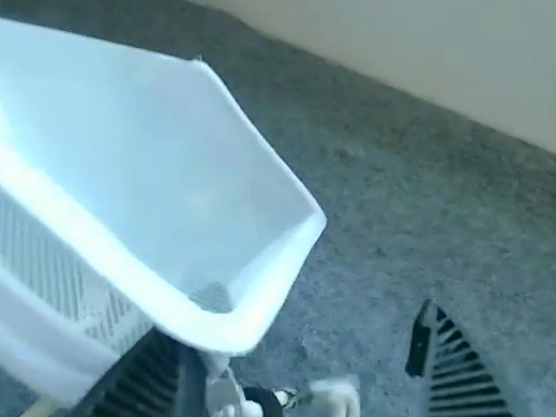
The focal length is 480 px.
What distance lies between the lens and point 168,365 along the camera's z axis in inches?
4.05

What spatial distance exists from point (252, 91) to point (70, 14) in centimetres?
18.4

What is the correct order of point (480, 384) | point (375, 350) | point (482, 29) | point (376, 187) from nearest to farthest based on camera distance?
point (480, 384) → point (375, 350) → point (376, 187) → point (482, 29)

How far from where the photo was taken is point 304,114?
41.1 centimetres

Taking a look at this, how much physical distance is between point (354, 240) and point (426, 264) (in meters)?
0.053

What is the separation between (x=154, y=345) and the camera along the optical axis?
10.2cm

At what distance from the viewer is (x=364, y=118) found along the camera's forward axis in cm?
42.1

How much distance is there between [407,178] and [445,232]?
0.178 ft

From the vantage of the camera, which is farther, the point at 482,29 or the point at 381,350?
the point at 482,29

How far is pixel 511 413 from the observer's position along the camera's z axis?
82 mm

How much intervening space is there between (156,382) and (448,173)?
344 mm

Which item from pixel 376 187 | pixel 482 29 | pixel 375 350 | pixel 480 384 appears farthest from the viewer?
pixel 482 29

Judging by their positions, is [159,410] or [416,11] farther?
[416,11]

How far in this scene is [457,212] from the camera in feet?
1.203

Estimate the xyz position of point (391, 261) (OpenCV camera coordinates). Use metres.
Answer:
(0.078, 0.036, 0.330)

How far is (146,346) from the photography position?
100 millimetres

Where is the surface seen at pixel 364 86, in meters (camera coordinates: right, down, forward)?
(0.081, -0.114, 0.451)

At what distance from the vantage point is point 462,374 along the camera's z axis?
9.4cm

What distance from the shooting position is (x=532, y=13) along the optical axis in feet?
1.559

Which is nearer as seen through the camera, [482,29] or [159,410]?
[159,410]

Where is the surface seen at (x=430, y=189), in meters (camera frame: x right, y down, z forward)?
(0.120, -0.015, 0.378)

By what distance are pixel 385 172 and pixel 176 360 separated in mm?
304

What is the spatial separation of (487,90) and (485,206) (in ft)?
0.620
